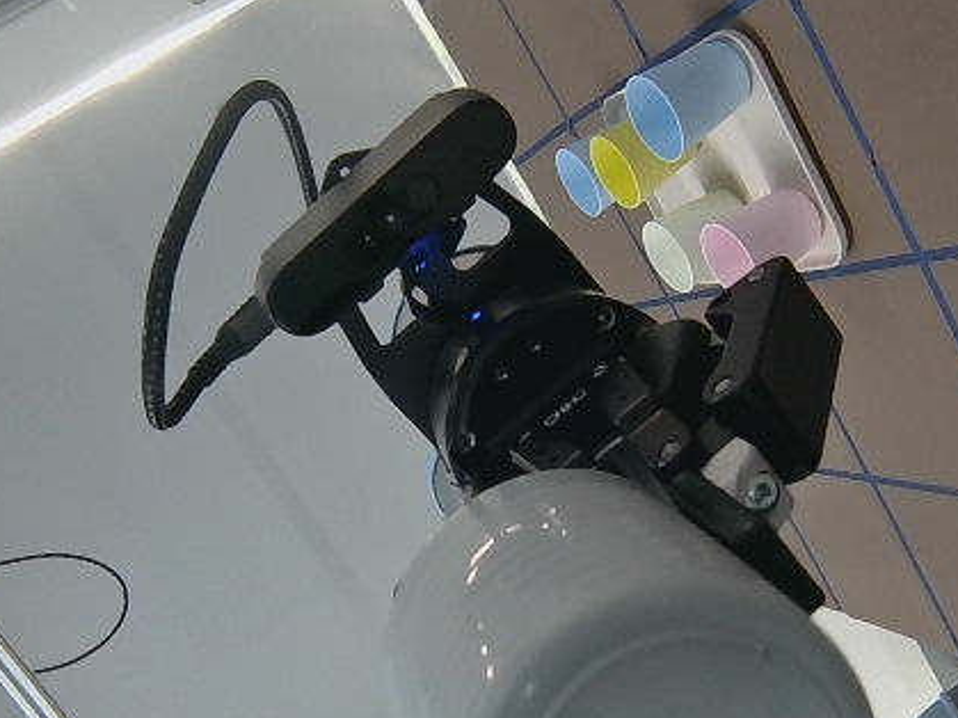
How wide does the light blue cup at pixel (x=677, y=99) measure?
The light blue cup at pixel (x=677, y=99): about 66 mm.

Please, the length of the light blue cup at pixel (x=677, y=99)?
Roughly 105 mm.

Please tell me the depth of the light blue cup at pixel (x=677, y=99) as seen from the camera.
Looks like 854 mm.

